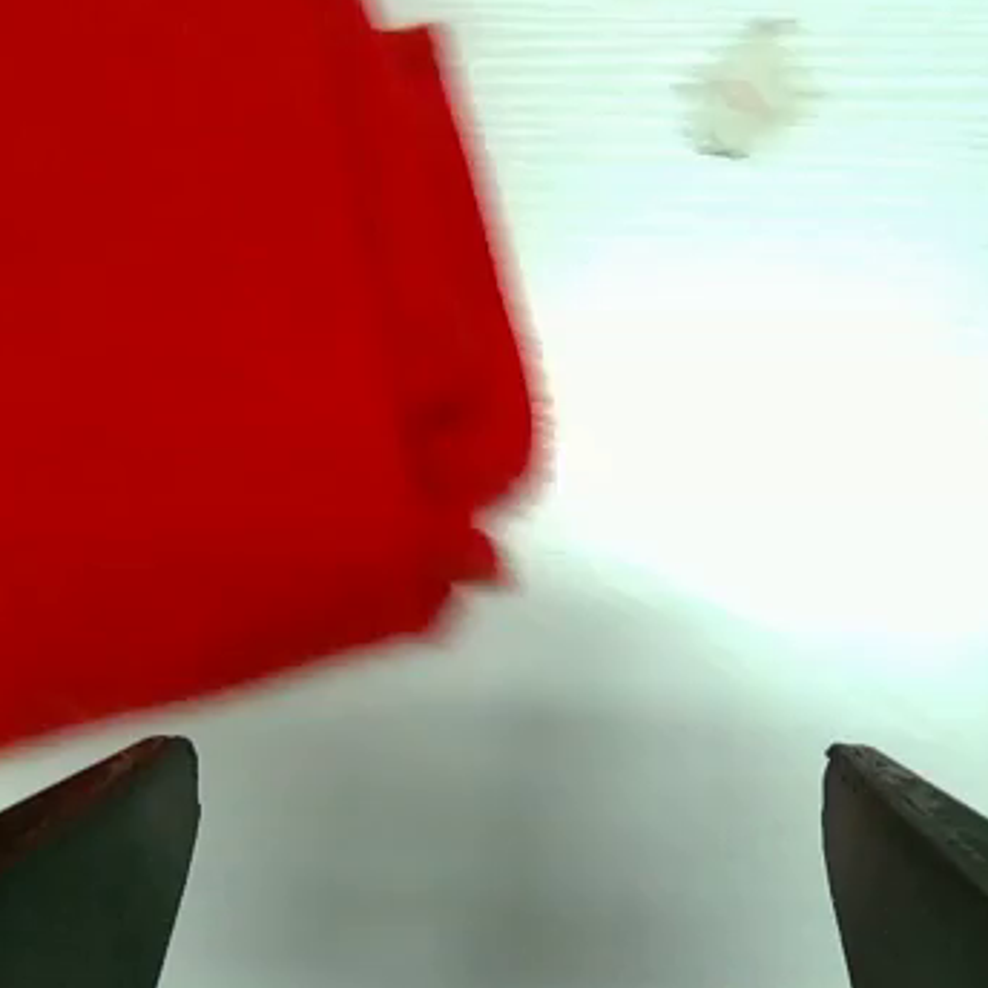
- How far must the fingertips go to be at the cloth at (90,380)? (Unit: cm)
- 16.5 cm
